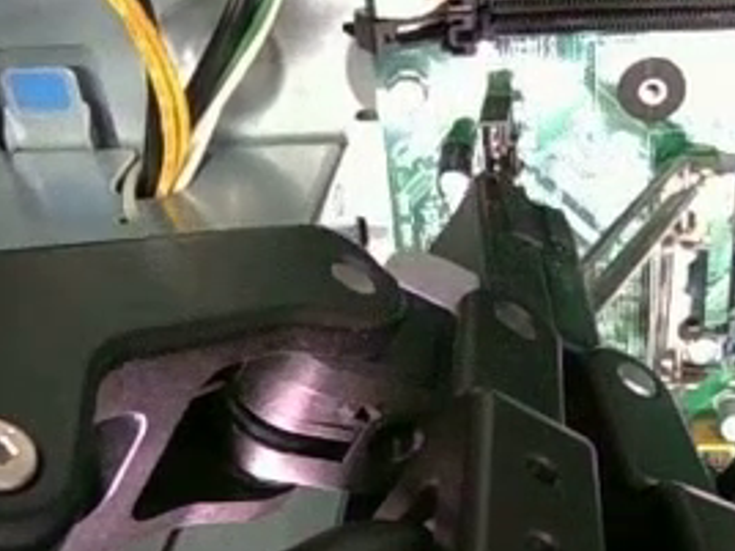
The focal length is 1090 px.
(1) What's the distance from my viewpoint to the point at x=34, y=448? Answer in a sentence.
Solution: Along the camera's viewing axis, the point at x=34, y=448 is 7.5 cm out.
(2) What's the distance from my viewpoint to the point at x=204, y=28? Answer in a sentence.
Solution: Along the camera's viewing axis, the point at x=204, y=28 is 21.0 cm out.
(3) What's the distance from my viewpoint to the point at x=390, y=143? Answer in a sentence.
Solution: Along the camera's viewing axis, the point at x=390, y=143 is 20.6 cm out.
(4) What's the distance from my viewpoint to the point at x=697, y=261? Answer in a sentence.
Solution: Along the camera's viewing axis, the point at x=697, y=261 is 20.4 cm out.
